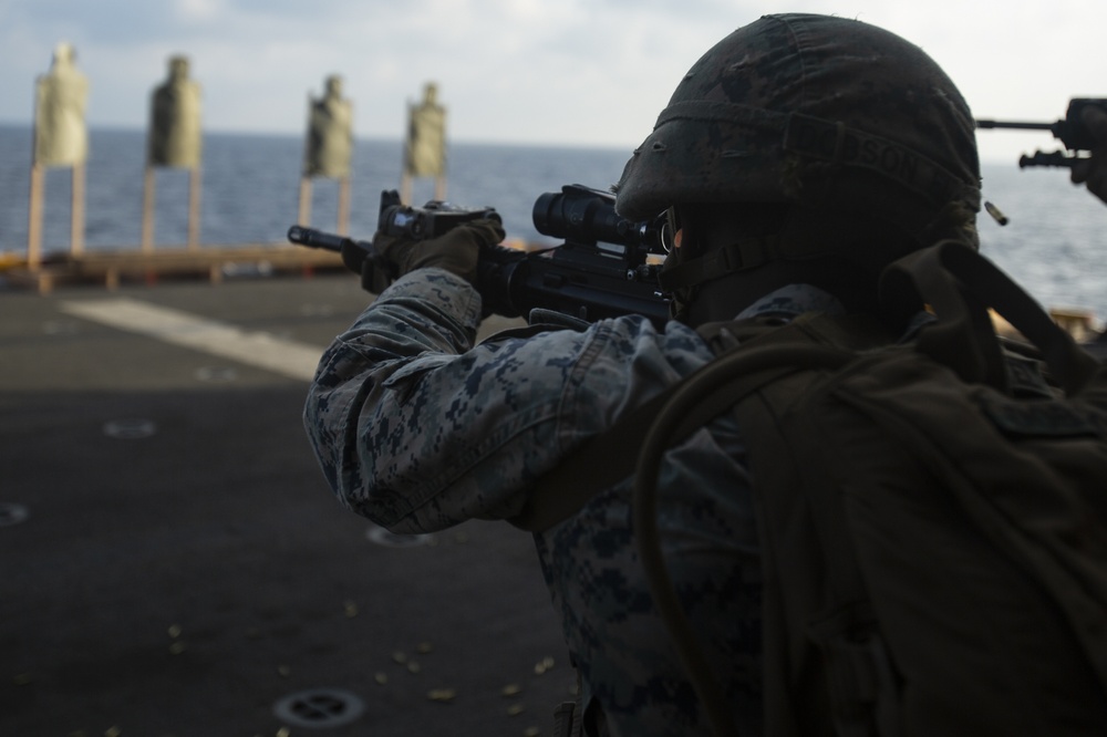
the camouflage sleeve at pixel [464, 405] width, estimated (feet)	0.7
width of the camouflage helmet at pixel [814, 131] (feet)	0.8
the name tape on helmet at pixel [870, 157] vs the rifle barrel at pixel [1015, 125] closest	name tape on helmet
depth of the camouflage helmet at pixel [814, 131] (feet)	4.6
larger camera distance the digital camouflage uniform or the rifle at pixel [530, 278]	rifle
